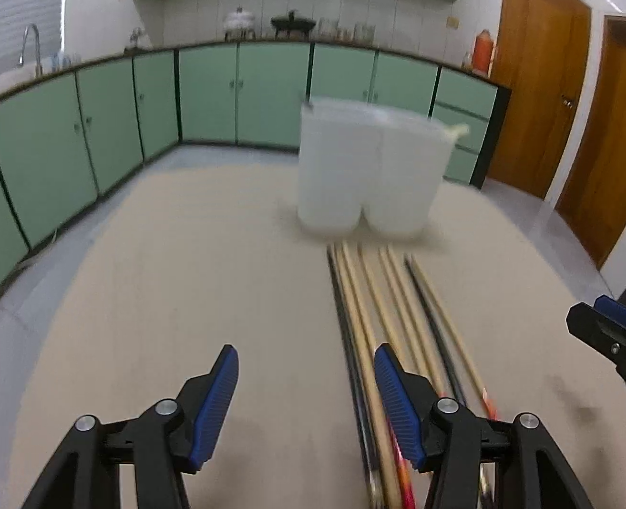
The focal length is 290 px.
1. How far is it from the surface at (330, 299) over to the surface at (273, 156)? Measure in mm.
My estimate is 1727mm.
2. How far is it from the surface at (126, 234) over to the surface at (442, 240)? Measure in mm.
My estimate is 355mm.
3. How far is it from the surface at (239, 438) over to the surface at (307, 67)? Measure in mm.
My estimate is 1786mm.
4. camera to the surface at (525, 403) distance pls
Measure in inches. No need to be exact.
Somewhere near 6in.
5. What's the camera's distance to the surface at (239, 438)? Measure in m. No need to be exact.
Estimated at 0.14m.
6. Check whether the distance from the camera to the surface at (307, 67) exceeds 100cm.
yep
